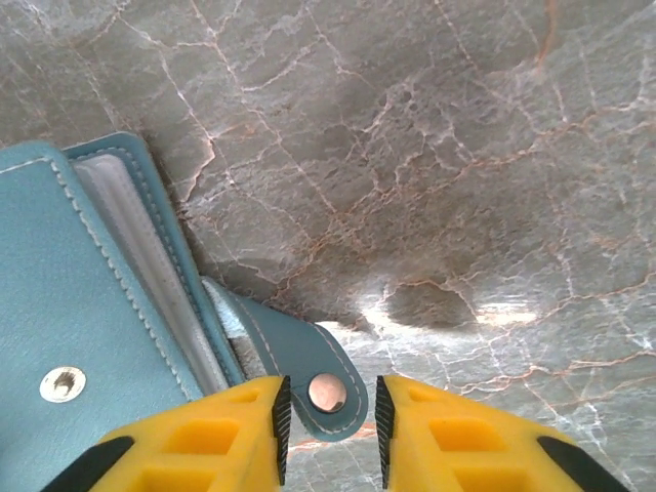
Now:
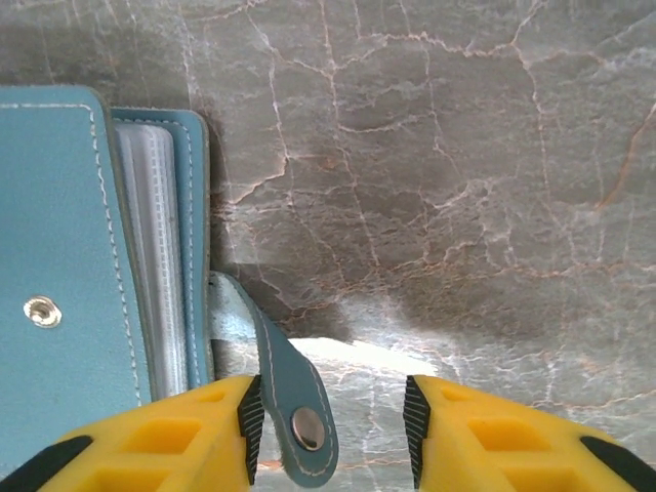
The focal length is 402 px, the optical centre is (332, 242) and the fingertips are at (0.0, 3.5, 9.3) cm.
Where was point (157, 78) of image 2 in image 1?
[79, 113]
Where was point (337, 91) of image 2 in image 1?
[226, 56]
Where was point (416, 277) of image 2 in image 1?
[377, 210]
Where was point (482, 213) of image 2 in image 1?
[414, 119]
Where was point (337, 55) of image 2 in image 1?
[212, 21]
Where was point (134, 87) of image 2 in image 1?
[66, 129]
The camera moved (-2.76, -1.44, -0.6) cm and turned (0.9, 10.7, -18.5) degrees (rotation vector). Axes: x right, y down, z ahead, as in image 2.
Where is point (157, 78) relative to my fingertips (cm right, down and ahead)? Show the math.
In image 1: (79, 113)
Lens distortion: small
Without the rotation = (79, 113) rotated by (-0.9, -10.7, 18.5) degrees = (27, 6)
Parallax in x = 27 − 157 = -130 px
Pixels from centre = 27 − 332 = -305 px
Depth = (focal length × move right − pixels from centre × move ahead) / parallax = (402 × (-2.76) − (-305) × (-0.6)) / (-130) = (-1109.52 − 183) / (-130) = -1292.52 / (-130) = 9.9 cm
Right of the camera = (x − centre x) × depth / focal length = (157 − 332) × 9.9 / 402 = -4.3 cm
Down from the camera = (y − centre y) × depth / focal length = (78 − 242) × 9.9 / 402 = -4.0 cm
Offset = (right, down, depth) − fingertips = (-4.3, -4.0, 9.9) − (0.0, 3.5, 9.3) = (-4.3, -7.5, 0.6) cm
Between the fingers? no
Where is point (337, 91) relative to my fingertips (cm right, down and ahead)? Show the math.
In image 1: (226, 56)
Lens distortion: small
Without the rotation = (226, 56) rotated by (-0.9, -10.7, 18.5) degrees = (212, 16)
Parallax in x = 212 − 337 = -125 px
Pixels from centre = 212 − 332 = -120 px
Depth = (focal length × move right − pixels from centre × move ahead) / parallax = (402 × (-2.76) − (-120) × (-0.6)) / (-125) = (-1109.52 − 72) / (-125) = -1181.52 / (-125) = 9.5 cm
Right of the camera = (x − centre x) × depth / focal length = (337 − 332) × 9.5 / 402 = 0.1 cm
Down from the camera = (y − centre y) × depth / focal length = (91 − 242) × 9.5 / 402 = -3.6 cm
Offset = (right, down, depth) − fingertips = (0.1, -3.6, 9.5) − (0.0, 3.5, 9.3) = (0.1, -7.1, 0.2) cm
Between the fingers? no
